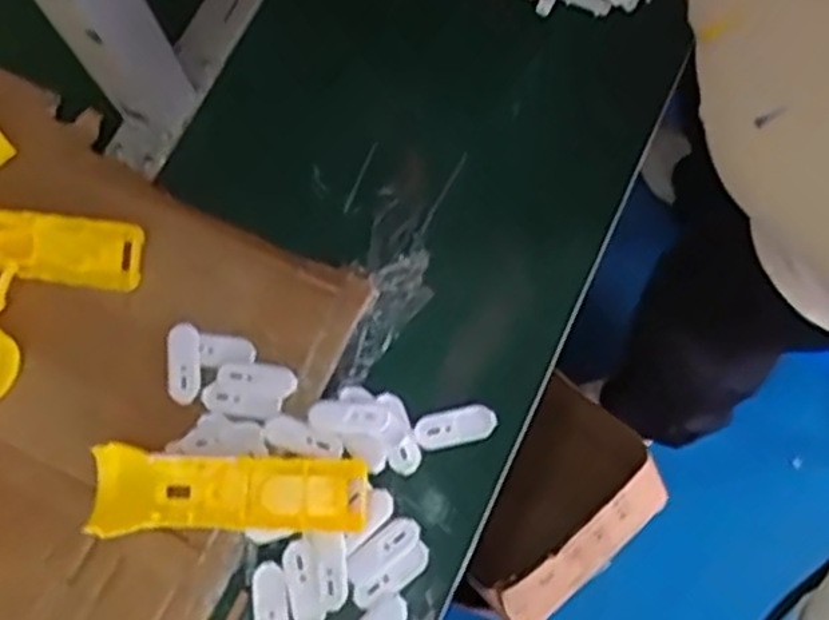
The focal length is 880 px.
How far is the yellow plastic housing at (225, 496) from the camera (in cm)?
51.9
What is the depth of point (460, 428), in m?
0.538
